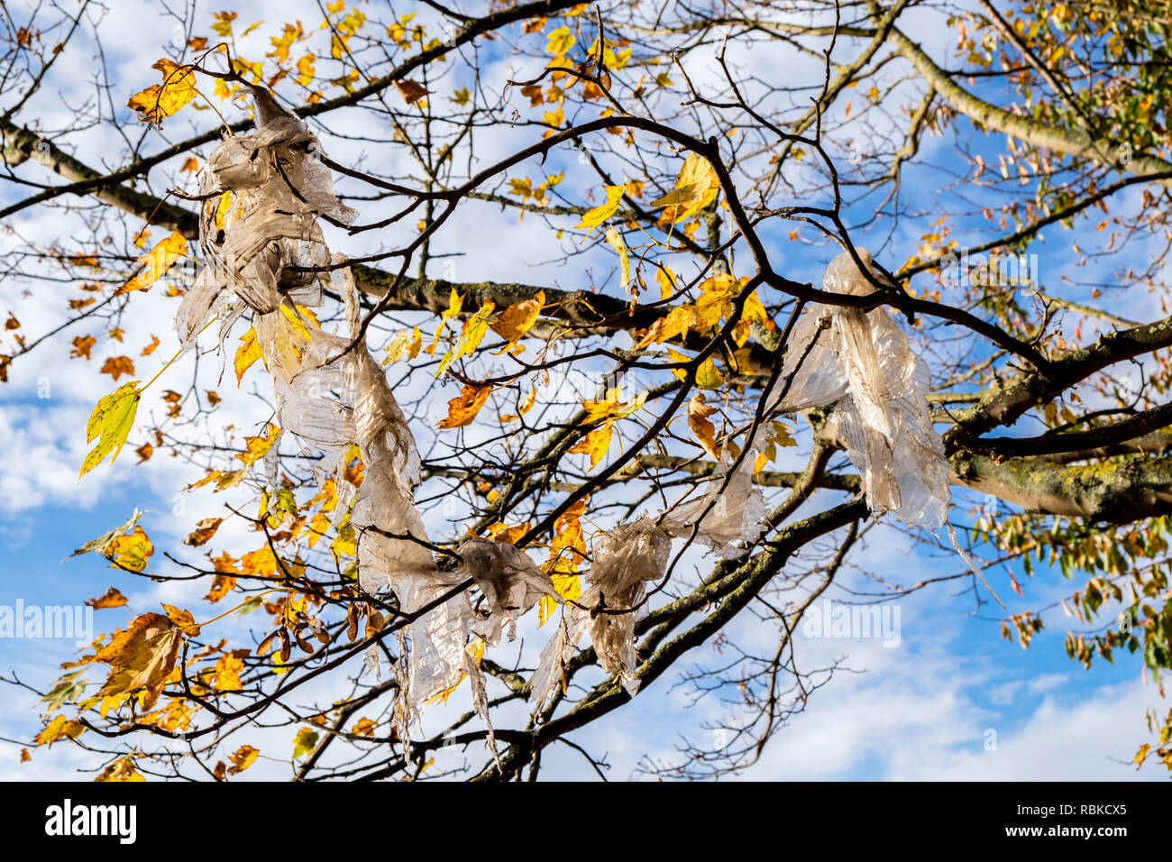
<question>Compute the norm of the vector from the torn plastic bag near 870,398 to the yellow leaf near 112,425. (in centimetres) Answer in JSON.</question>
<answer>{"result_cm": 93}</answer>
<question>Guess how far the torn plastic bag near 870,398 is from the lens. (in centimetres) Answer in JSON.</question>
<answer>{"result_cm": 145}</answer>
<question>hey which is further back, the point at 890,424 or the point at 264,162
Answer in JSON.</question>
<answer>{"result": "point at 890,424"}</answer>
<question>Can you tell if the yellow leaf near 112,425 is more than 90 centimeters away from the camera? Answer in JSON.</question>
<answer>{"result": true}</answer>
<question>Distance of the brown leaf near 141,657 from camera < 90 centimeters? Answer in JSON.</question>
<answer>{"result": false}</answer>
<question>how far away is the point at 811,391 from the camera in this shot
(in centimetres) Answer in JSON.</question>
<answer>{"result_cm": 151}</answer>
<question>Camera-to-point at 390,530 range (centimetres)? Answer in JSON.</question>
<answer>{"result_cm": 133}</answer>
